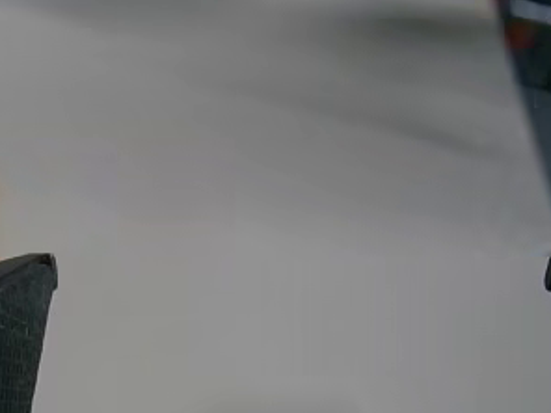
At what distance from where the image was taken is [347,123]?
0.281 meters

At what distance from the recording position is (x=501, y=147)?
0.286 m

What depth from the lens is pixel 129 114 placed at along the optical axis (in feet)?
0.852

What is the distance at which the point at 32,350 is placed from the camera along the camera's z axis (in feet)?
0.295

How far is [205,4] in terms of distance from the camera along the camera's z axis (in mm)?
343

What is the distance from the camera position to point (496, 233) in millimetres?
244
